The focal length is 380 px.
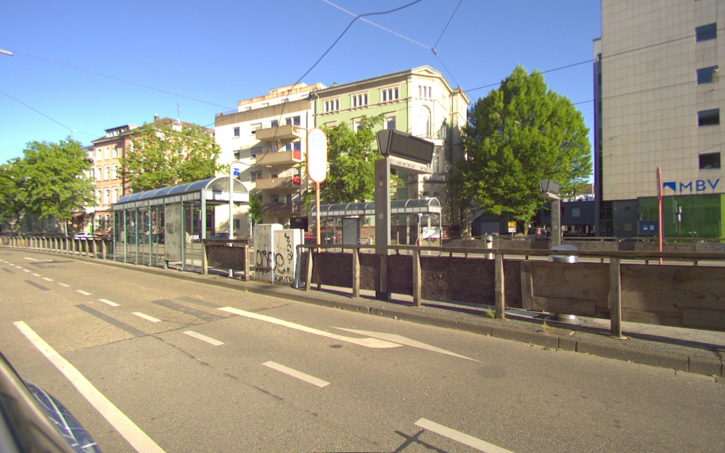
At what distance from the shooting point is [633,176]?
1274 inches

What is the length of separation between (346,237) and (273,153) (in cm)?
2180

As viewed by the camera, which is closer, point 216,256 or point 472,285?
point 472,285

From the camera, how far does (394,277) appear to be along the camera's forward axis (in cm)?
681

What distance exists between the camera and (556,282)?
5046mm

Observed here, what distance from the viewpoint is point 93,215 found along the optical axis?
6086cm

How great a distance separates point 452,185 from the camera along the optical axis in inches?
1318

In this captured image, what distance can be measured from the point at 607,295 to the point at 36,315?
360 inches

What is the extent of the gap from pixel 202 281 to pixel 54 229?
2960 inches

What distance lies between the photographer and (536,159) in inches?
1102

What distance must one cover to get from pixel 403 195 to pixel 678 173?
22276mm

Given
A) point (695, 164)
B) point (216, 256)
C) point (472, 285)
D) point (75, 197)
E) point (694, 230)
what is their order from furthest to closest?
1. point (75, 197)
2. point (695, 164)
3. point (694, 230)
4. point (216, 256)
5. point (472, 285)

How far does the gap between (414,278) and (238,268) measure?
544 centimetres

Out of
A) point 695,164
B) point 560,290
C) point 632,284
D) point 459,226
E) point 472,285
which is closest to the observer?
point 632,284

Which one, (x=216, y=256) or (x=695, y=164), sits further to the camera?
(x=695, y=164)

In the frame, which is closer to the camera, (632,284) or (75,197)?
(632,284)

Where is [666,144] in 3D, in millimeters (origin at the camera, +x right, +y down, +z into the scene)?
(25419, -6410, 30901)

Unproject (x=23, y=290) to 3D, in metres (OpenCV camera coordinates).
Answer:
(-8.66, 1.66, 9.79)

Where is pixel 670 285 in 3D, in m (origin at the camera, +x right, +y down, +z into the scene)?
(3.56, 0.67, 4.28)

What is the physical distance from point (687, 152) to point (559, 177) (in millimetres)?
11481

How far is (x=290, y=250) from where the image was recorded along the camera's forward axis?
8.77 m

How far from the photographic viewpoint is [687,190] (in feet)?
98.5

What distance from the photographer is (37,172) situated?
50887 mm
